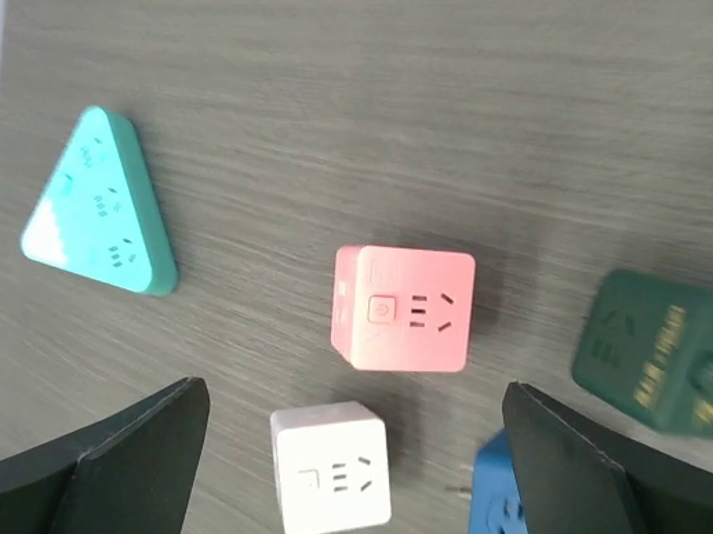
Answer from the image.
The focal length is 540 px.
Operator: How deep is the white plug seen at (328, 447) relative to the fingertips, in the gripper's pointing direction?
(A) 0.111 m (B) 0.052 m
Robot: B
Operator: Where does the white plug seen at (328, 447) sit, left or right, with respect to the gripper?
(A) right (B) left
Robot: B
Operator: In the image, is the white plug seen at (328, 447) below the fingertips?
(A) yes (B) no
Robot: A
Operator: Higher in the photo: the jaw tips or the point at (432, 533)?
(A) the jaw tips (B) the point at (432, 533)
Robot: A
